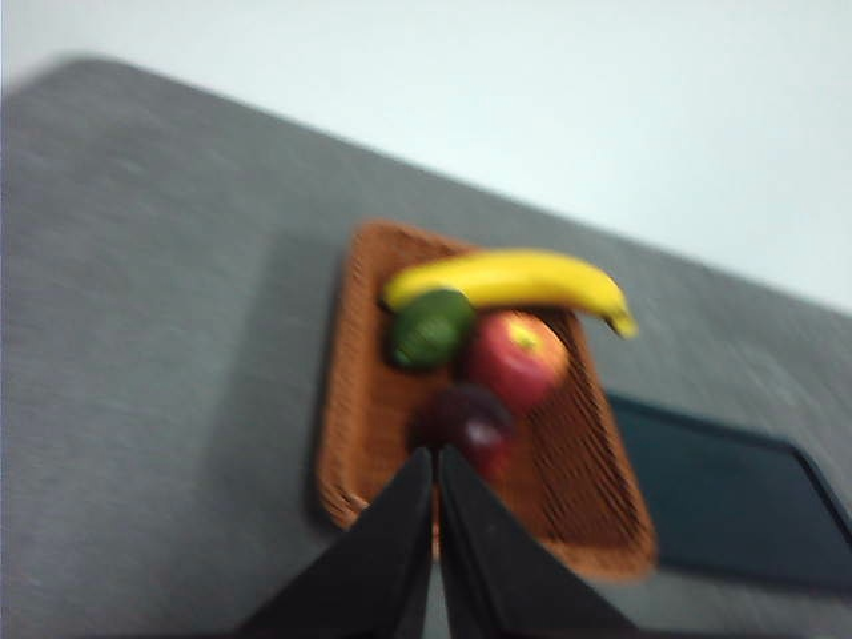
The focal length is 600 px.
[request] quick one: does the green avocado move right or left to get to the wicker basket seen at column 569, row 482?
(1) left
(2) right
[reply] (2) right
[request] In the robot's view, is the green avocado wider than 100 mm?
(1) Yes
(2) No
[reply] (2) No
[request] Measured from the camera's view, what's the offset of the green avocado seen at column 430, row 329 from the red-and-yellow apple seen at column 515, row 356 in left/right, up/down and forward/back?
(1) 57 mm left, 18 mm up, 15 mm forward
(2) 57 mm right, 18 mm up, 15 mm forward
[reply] (1) 57 mm left, 18 mm up, 15 mm forward
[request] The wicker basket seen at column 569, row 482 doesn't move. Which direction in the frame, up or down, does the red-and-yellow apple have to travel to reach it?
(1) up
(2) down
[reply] (2) down
